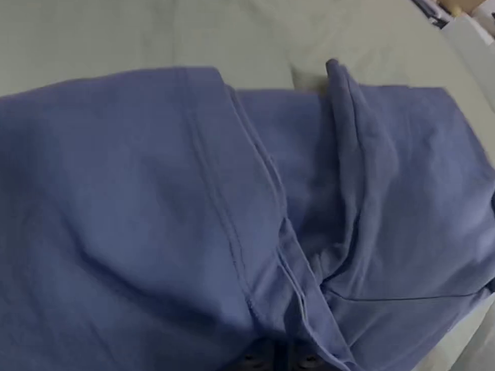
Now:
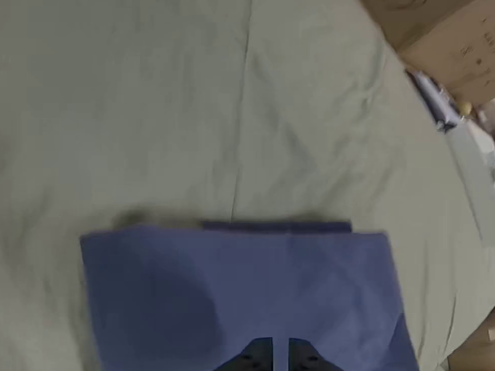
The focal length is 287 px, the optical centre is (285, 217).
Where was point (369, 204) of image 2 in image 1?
[371, 76]
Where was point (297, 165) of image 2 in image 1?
[262, 32]
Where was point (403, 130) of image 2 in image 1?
[393, 17]
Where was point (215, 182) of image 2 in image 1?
[144, 53]
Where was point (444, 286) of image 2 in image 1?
hidden
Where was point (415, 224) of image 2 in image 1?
hidden
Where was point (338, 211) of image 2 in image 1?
hidden
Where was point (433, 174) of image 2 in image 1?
[440, 62]
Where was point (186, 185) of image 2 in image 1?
[102, 62]
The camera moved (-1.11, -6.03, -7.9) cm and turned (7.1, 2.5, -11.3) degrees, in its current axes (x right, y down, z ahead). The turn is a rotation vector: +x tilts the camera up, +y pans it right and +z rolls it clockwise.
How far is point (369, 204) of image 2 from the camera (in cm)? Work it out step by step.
In image 1: (371, 76)
Lens distortion: too large to triangulate
Depth ~ 31.5 cm
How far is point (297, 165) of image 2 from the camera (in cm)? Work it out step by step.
In image 1: (262, 32)
Lens distortion: too large to triangulate
Depth ~ 26.9 cm
